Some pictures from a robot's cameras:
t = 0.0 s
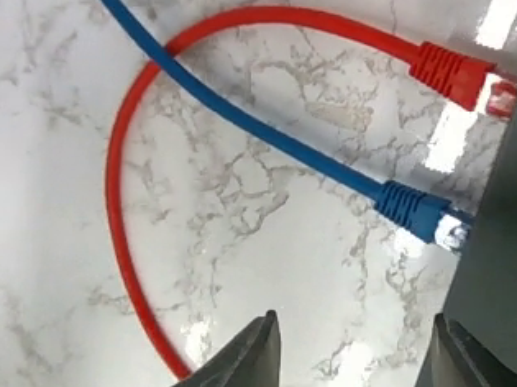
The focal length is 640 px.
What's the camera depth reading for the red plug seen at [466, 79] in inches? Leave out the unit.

6.8

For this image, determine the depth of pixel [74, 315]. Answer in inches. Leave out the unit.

14.1

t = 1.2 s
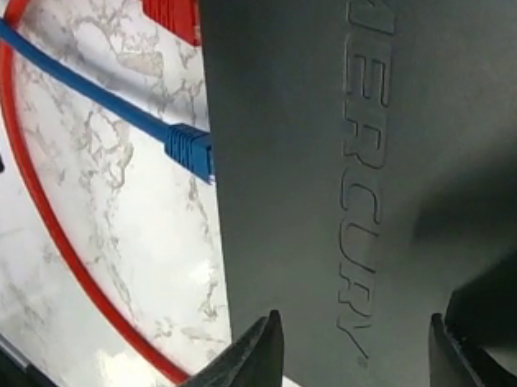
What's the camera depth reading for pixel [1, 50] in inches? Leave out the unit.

11.5

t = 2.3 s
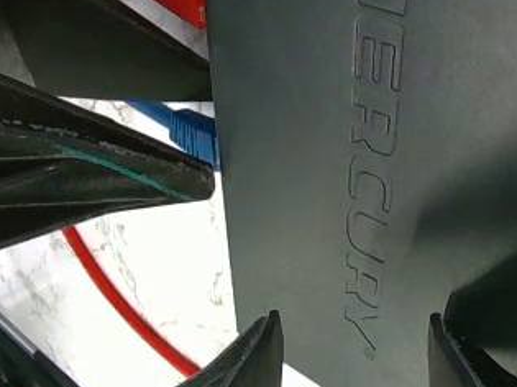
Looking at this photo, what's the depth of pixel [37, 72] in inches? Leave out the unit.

7.9

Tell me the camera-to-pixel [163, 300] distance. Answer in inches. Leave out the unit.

12.1

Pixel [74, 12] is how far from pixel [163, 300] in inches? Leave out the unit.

6.3

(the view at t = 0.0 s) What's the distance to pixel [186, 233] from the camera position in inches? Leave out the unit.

11.2

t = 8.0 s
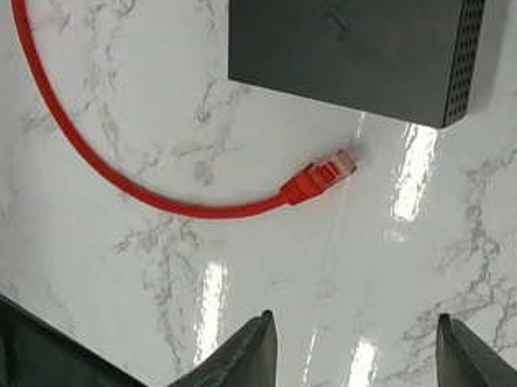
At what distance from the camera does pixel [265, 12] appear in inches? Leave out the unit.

10.3

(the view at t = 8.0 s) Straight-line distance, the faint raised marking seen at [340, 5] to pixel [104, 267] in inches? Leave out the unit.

9.7

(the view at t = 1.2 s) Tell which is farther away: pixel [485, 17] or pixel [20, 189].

pixel [20, 189]

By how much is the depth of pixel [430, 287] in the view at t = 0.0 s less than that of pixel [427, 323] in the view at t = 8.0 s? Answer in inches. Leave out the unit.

2.9

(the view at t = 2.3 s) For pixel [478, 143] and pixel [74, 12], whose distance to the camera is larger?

pixel [74, 12]

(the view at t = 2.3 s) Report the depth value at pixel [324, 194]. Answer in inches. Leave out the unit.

6.1

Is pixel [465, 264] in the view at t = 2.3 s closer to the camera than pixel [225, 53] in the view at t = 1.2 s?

yes

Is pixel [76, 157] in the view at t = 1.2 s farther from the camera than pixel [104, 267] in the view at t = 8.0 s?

no

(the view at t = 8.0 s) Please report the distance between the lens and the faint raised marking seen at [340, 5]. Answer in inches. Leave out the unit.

9.5

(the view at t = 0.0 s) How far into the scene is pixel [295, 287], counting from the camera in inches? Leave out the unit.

10.0

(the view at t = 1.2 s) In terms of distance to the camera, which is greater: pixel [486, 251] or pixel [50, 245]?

pixel [50, 245]

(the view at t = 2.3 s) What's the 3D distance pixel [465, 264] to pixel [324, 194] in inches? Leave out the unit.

1.5

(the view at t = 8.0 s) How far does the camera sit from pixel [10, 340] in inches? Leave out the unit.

19.8

